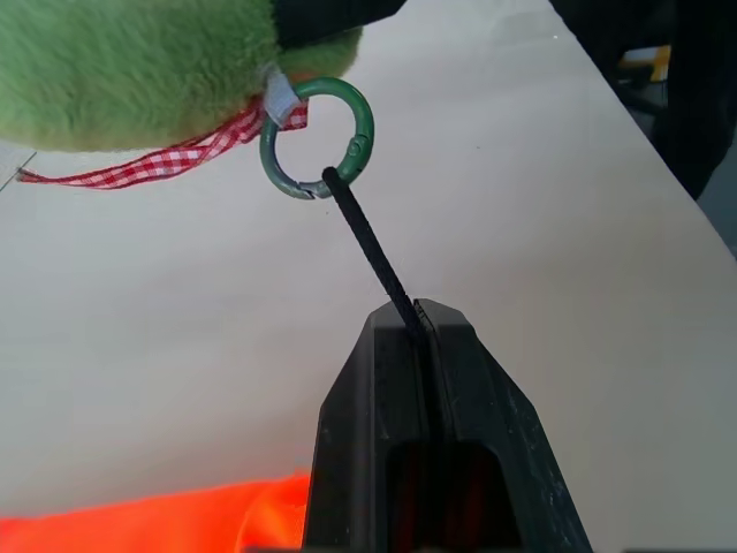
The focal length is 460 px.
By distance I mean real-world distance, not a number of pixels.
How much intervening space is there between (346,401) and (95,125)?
0.063m

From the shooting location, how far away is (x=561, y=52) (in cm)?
31.7

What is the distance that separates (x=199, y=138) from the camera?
8.7 cm

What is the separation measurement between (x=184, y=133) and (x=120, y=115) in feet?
0.035

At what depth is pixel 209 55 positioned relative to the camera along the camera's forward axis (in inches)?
3.14

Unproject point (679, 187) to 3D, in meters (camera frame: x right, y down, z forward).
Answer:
(0.149, -0.044, 0.213)

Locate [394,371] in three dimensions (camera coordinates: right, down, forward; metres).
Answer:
(0.004, 0.014, 0.070)

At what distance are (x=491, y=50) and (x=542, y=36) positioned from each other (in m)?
0.042

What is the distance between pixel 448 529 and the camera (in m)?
0.065

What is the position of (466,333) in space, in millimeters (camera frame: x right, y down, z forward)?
(17, 9, 76)

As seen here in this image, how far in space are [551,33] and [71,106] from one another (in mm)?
361

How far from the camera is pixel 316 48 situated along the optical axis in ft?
0.307

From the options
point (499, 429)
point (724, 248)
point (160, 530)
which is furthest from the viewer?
point (724, 248)

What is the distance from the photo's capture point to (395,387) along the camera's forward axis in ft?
0.220

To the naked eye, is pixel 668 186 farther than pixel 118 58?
Yes

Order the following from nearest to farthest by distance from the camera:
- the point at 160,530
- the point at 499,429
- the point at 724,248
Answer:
the point at 499,429 → the point at 160,530 → the point at 724,248

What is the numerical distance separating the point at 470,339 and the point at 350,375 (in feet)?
0.067

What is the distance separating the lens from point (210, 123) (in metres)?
0.085

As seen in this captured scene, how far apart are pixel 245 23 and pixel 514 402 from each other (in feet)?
0.264

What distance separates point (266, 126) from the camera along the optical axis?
94 millimetres

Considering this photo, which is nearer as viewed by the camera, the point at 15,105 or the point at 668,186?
the point at 15,105

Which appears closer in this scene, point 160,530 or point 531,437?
point 531,437

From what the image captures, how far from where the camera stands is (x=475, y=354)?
7.1 cm
